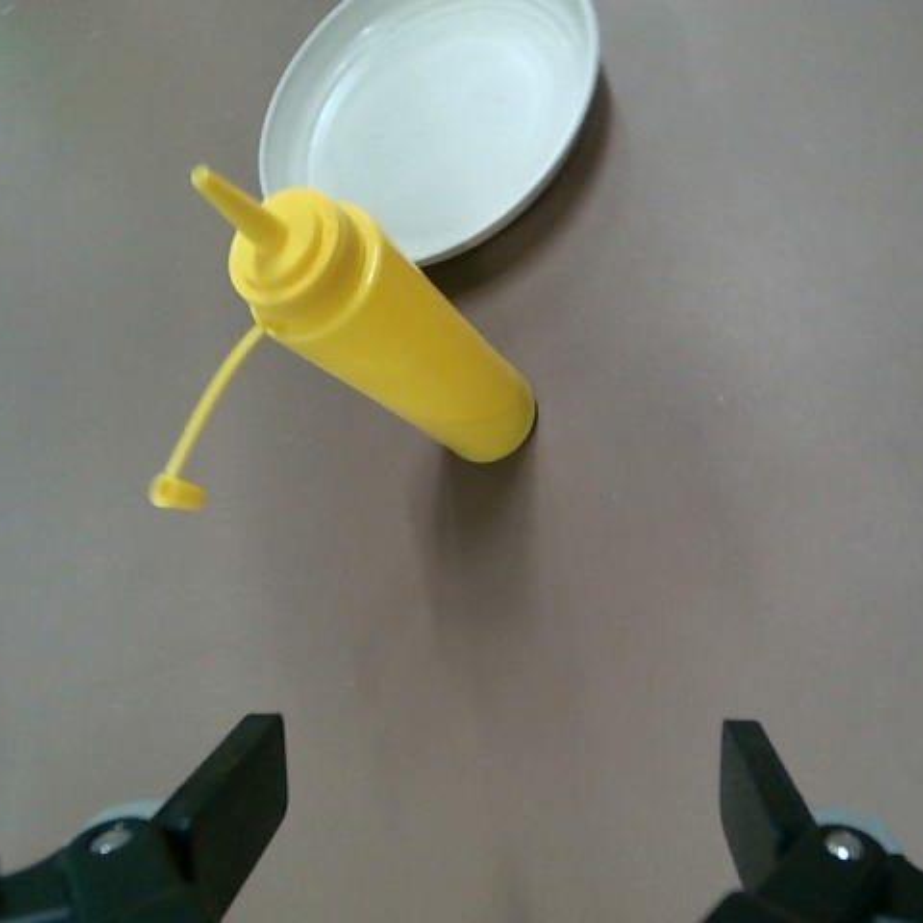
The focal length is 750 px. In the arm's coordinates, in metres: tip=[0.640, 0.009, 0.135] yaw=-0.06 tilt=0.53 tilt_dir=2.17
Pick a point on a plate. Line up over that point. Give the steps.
Plate: pixel (431, 114)
Going straight down, the gripper lands at: (648, 713)
Offset right in the picture ≈ -0.104 m
Offset up in the picture ≈ 0.309 m
Picture right, in the arm's axes = (cos(yaw), sin(yaw)) = (cos(-0.06), sin(-0.06)) = (0.998, -0.060)
Picture up, in the arm's axes = (-sin(yaw), cos(yaw)) = (0.060, 0.998)
Move = offset right × picture right + offset up × picture up = -0.104 × (0.998, -0.060) + 0.309 × (0.060, 0.998) = (-0.085, 0.315) m
Target = tip + move = (0.640, 0.009) + (-0.085, 0.315) = (0.555, 0.324) m
Distance to move = √((-0.085)² + 0.315²) = 0.326 m
Lined up before moving (within 0.02 m)? 0.326 ≥ 0.02, so no
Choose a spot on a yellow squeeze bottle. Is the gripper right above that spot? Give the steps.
Yellow squeeze bottle: pixel (329, 287)
Going straight down, the gripper lands at: (648, 713)
Offset right in the picture ≈ -0.053 m
Offset up in the picture ≈ 0.119 m
Picture right, in the arm's axes = (cos(yaw), sin(yaw)) = (cos(-0.06), sin(-0.06)) = (0.998, -0.060)
Picture up, in the arm's axes = (-sin(yaw), cos(yaw)) = (0.060, 0.998)
Move = offset right × picture right + offset up × picture up = -0.053 × (0.998, -0.060) + 0.119 × (0.060, 0.998) = (-0.046, 0.122) m
Target = tip + move = (0.640, 0.009) + (-0.046, 0.122) = (0.594, 0.131) m
Distance to move = √((-0.046)² + 0.122²) = 0.130 m
Lined up (within 0.02 m)? 0.130 ≥ 0.02, so no
